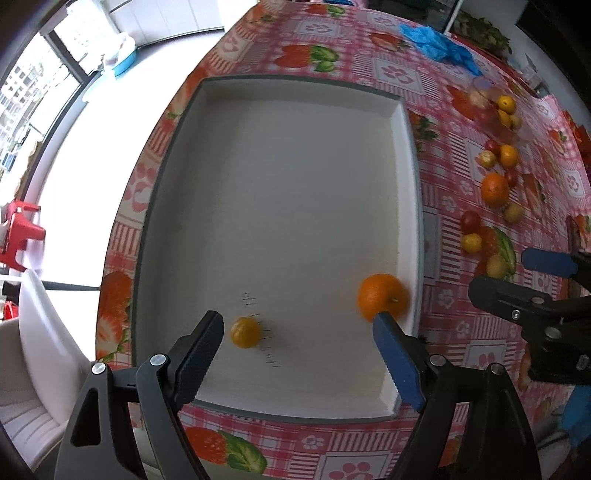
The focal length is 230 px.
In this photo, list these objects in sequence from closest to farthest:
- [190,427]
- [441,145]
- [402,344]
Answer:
[402,344] → [190,427] → [441,145]

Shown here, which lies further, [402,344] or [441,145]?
[441,145]

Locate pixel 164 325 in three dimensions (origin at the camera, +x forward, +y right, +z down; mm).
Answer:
(170, -118, 65)

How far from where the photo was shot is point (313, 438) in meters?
0.157

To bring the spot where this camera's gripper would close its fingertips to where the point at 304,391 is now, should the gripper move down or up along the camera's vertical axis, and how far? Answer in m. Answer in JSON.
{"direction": "down", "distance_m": 0.081}

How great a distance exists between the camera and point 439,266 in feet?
0.607

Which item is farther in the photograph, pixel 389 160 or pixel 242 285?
pixel 389 160

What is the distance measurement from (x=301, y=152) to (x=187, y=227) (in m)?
0.124

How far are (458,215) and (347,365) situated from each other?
186 mm

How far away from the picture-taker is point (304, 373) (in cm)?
16.7

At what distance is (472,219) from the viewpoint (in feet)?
0.579

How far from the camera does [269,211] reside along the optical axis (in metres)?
0.188

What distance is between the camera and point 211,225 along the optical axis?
185 mm

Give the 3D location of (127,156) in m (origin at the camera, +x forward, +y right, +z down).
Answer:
(0.209, -0.215, -0.121)

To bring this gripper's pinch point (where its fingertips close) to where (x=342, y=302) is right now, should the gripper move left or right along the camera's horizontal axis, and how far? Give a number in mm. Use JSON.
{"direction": "right", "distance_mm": 36}

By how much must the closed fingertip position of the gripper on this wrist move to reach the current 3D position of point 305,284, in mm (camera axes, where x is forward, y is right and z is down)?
(48, 6, -9)

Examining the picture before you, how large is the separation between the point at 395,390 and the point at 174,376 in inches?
6.31

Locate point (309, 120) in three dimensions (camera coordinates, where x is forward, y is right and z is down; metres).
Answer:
(0.206, 0.012, -0.135)

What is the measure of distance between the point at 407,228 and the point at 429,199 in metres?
0.056

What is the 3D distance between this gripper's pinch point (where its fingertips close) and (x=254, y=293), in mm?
57

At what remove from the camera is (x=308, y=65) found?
0.753ft

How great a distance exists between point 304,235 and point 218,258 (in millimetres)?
74

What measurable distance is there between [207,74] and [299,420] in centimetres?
37.2

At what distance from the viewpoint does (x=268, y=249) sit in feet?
0.600

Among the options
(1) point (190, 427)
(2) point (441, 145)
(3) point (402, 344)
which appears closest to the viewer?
(3) point (402, 344)

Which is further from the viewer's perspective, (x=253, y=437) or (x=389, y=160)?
(x=389, y=160)

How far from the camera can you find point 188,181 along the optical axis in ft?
0.629
